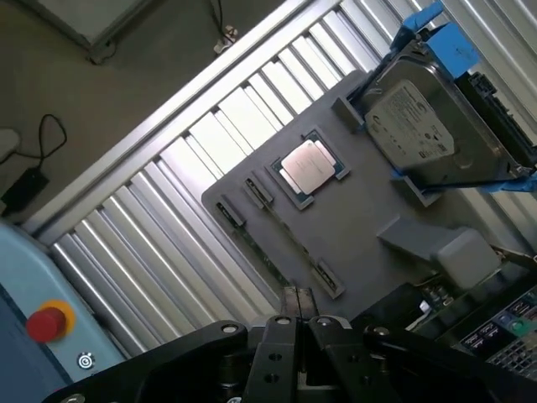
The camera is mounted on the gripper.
* **true distance the grey tray at x=377, y=211 to the hard drive at x=428, y=117:** 13.1 cm
* **nearest pick (the slatted metal table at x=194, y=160, the hard drive):** the hard drive
* **true distance the silver processor at x=304, y=164 to the ram at x=267, y=259:** 10.2 cm
* **the silver processor width, estimated:** 4.7 cm
